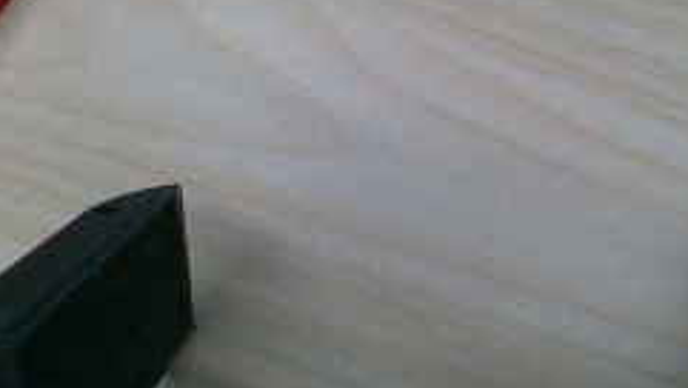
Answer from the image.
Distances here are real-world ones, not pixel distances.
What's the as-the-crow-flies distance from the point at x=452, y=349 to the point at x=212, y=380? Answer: Roughly 3.7 centimetres.
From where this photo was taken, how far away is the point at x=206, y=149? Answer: Roughly 11.5 centimetres.
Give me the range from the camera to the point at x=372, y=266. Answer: Roughly 10.2 centimetres.
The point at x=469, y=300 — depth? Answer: Roughly 9.8 centimetres.
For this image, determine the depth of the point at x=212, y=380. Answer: Roughly 9.7 centimetres.
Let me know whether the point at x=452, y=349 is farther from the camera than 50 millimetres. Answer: Yes.
